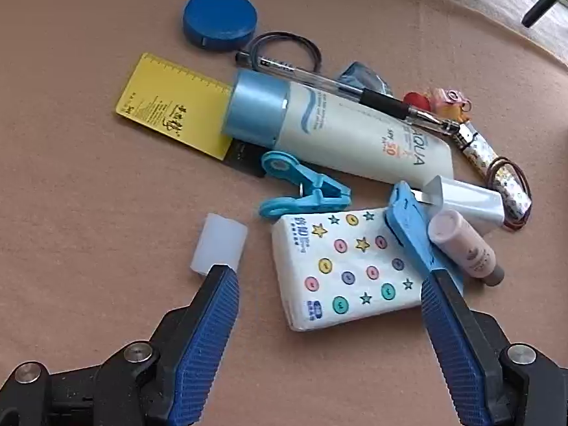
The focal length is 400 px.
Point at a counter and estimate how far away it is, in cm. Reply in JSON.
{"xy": [4, 51], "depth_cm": 18.5}
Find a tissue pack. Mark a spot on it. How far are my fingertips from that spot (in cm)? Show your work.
Where the fingertips would meet: at (329, 273), depth ≈ 13.1 cm
Tissue pack: at (348, 265), depth ≈ 18.0 cm
Forward = object depth - fingertip depth = 18.0 - 13.1 = 4.9 cm
Right of the fingertips ≈ 0.9 cm
Down from the fingertips ≈ 0.9 cm
Total distance = sqrt(forward^2 + right^2 + down^2) = sqrt(4.9^2 + 0.9^2 + 0.9^2) = 5.1 cm
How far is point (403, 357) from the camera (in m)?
0.197
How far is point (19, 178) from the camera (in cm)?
16.3
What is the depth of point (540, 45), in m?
0.393
